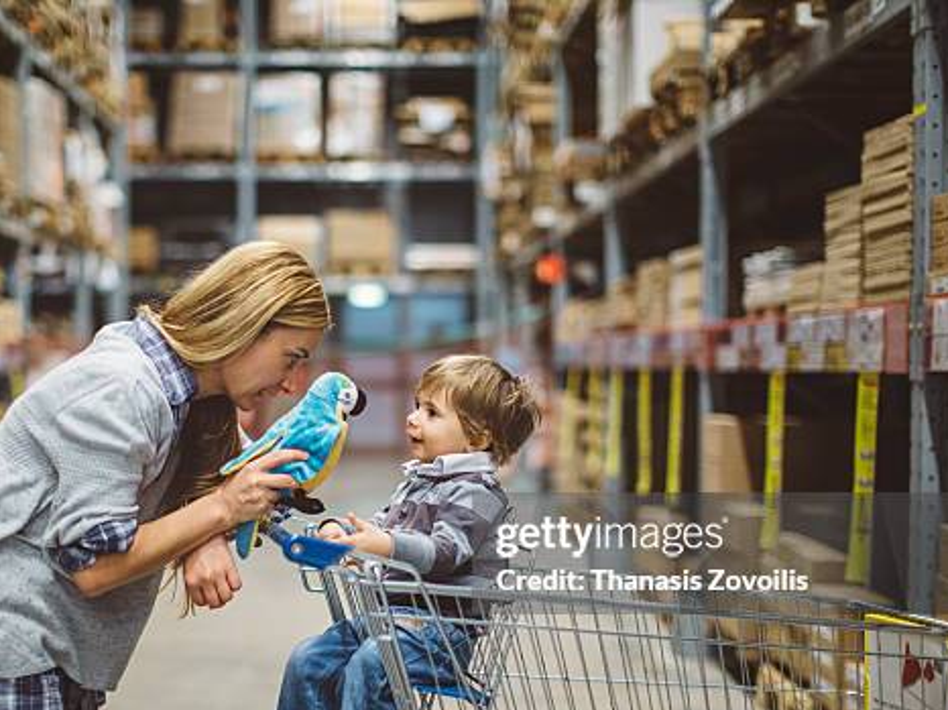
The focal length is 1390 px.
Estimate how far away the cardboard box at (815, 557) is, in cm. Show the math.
Endpoints: (777, 544), (845, 573)
True size ~ 20.5 cm
Size in pixels = sqrt((845 - 777)**2 + (573 - 544)**2) = 74 px
Depth = focal length * true size / size in pixels = 1390 * 20.5 / 74 = 385.1 cm
